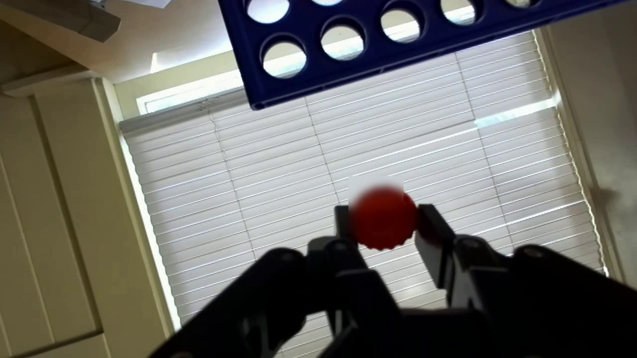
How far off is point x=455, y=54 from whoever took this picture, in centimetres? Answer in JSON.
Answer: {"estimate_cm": 76.2}
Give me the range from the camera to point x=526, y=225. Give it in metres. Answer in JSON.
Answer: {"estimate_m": 0.757}
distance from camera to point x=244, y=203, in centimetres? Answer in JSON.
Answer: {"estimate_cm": 73.1}
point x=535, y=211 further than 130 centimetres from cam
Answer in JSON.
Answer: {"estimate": false}
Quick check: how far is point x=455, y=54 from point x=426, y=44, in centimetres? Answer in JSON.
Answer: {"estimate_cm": 63.3}
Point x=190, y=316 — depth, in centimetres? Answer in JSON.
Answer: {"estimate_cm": 72.0}
